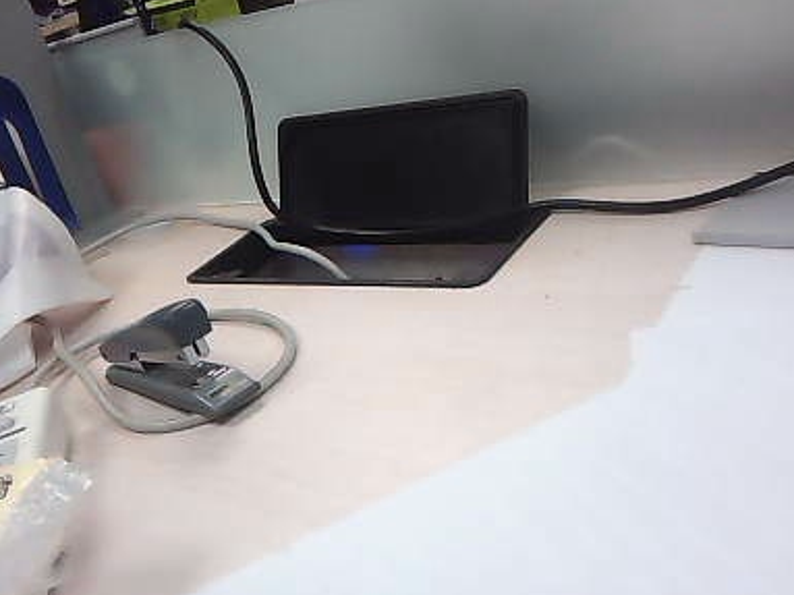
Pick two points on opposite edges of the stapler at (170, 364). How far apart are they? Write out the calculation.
Physical span ≈ 6.9 cm
Edge pixels: (139, 319), (208, 418)
Apparent span = √((208 - 139)² + (418 - 319)²) = 121 px
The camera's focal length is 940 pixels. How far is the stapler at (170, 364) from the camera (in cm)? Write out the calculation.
Distance = focal length × physical span / apparent span = 940 × 6.9 / 121 = 53.6 cm
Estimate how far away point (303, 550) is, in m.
0.393
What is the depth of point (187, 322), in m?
0.507
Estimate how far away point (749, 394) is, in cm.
39.9
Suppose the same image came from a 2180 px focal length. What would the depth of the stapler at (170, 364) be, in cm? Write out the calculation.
Distance = focal length × physical span / apparent span = 2180 × 6.9 / 121 = 124.3 cm
